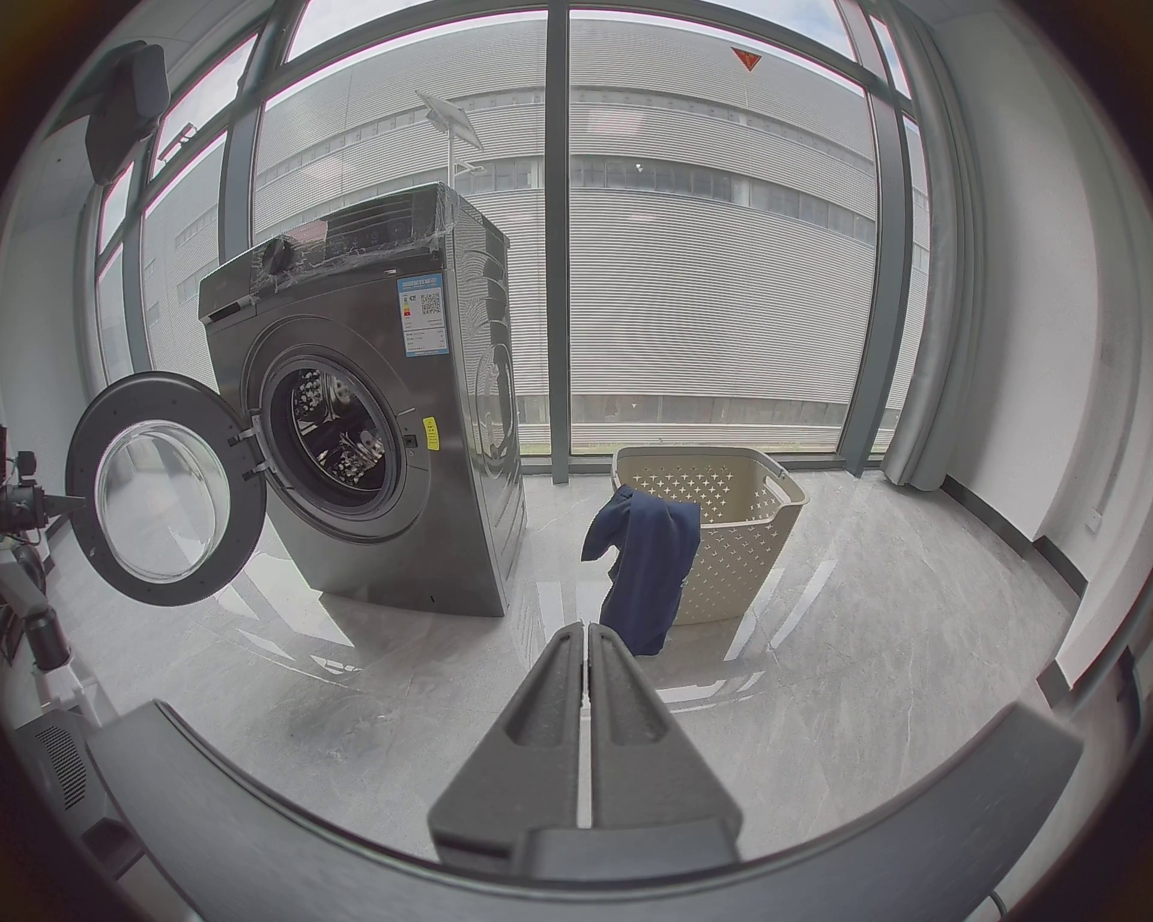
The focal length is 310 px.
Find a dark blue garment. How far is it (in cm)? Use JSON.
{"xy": [654, 533], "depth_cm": 48.7}
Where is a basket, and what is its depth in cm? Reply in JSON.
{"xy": [750, 500], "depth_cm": 74.2}
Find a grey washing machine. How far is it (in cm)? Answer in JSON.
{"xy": [362, 337], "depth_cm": 39.9}
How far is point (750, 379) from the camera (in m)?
1.24
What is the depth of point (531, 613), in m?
0.72
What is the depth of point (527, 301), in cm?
104.6
